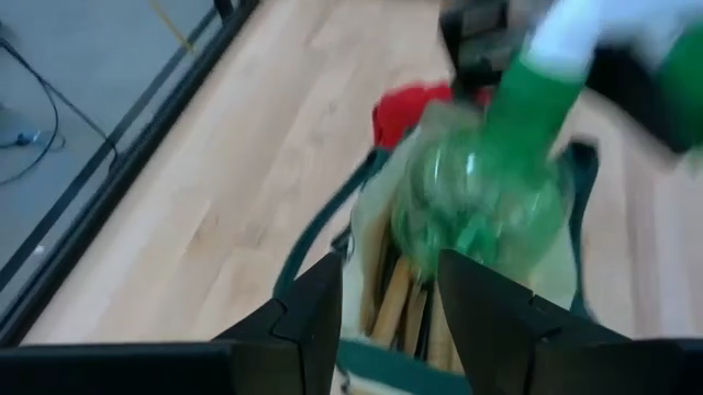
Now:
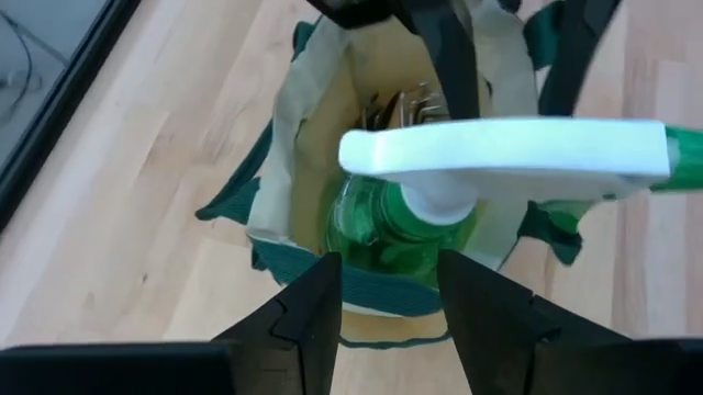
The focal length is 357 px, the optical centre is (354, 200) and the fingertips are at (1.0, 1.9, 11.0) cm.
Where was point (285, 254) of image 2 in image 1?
[360, 350]
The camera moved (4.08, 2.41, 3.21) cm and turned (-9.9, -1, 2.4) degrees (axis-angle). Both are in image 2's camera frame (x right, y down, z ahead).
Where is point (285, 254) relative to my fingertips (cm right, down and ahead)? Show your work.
In image 1: (360, 350)
Lens distortion: small
Without the rotation = (360, 350) rotated by (9.9, 1, -2.4) degrees = (370, 281)
Disparity in x = 370 - 285 = 85 px
Pixels from centre = 370 - 354 = 16 px
Depth = (focal length * move right - pixels from centre * move ahead) / disparity = (357 * 4.08 - 16 * 3.21) / 85 = (1456.56 - 51.36) / 85 = 1405.2 / 85 = 16.5 cm
Right of the camera = (x - centre x) * depth / focal length = (285 - 354) * 16.5 / 357 = -3.2 cm
Down from the camera = (y - centre y) * depth / focal length = (254 - 200) * 16.5 / 357 = 2.5 cm
From the fingertips = (right, down, depth) - fingertips = (-3.2, 2.5, 16.5) - (1.0, 1.9, 11.0) = (-4.2, 0.6, 5.5) cm
Between the fingers? no
